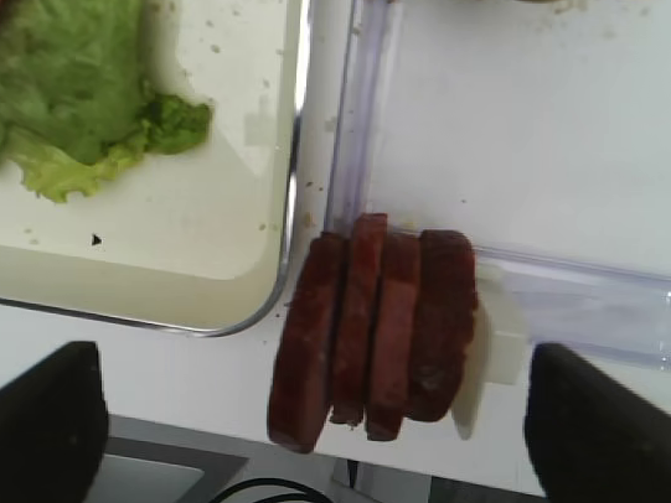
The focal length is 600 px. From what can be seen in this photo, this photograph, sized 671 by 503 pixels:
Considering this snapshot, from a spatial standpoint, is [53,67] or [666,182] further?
[666,182]

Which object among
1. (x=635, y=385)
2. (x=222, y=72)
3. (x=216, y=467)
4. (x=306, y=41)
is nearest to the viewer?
(x=306, y=41)

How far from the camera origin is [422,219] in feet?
0.69

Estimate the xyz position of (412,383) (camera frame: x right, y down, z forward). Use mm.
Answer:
(21, 36, 170)

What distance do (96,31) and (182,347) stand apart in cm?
12.2

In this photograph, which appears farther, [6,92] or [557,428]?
[6,92]

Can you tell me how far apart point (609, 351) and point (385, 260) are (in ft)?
0.35

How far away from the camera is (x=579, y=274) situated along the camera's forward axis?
8.39 inches

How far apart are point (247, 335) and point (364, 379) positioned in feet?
0.27

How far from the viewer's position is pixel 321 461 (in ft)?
1.60

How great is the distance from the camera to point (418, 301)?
0.545ft

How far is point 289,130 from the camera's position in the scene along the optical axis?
7.97 inches

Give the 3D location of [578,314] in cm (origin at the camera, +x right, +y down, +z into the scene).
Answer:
(8.6, 2.2, 21.9)

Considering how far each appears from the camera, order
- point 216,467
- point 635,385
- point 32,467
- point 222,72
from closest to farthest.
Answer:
point 32,467 → point 222,72 → point 635,385 → point 216,467

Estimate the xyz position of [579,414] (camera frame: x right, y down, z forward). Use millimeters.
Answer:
(39, 26, 101)

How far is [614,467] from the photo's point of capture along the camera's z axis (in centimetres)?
9.1

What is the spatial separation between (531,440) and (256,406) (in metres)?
0.15

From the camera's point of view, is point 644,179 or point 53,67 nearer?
point 53,67

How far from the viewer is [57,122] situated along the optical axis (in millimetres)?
191

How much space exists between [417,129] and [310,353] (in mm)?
87

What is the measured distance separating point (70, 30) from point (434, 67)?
4.37 inches

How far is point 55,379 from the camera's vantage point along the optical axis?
0.324 feet

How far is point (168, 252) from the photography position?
0.732ft
